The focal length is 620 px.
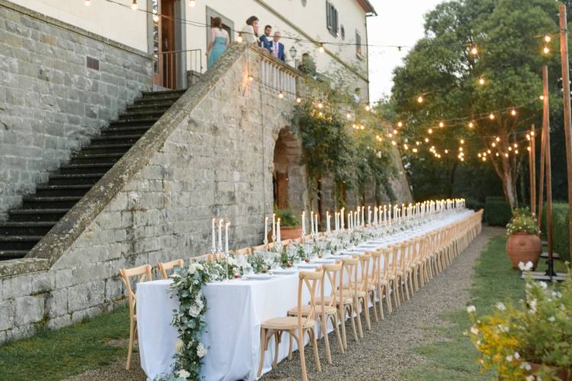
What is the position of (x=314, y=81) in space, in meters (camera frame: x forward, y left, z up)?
(15.08, -0.68, 2.66)

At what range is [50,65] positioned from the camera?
30.9ft

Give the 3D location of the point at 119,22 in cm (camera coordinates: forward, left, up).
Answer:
(1126, 307, 311)

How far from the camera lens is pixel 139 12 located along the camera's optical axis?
1186 cm

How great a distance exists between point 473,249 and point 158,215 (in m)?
11.0

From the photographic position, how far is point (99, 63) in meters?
10.5

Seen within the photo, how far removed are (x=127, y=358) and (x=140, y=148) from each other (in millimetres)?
3746

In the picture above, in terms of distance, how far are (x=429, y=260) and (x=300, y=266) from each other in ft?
15.8

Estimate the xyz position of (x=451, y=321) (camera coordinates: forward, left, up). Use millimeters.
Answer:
(7098, -1867, -1477)

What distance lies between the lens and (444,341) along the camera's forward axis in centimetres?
613

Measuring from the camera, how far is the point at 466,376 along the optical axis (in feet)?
16.0

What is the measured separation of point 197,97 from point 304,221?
3.13 m

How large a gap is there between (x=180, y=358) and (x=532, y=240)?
8.46 m

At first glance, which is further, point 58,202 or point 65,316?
point 58,202

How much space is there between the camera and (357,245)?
9417 mm

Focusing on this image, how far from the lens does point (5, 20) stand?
336 inches

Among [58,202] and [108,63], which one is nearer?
[58,202]

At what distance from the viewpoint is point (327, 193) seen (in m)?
17.8

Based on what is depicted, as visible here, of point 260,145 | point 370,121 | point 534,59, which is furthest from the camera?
point 534,59

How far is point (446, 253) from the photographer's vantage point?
1323 centimetres

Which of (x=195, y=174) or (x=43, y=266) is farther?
(x=195, y=174)

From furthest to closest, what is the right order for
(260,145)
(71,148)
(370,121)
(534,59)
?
(534,59) > (370,121) > (260,145) > (71,148)

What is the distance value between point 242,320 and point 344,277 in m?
2.91
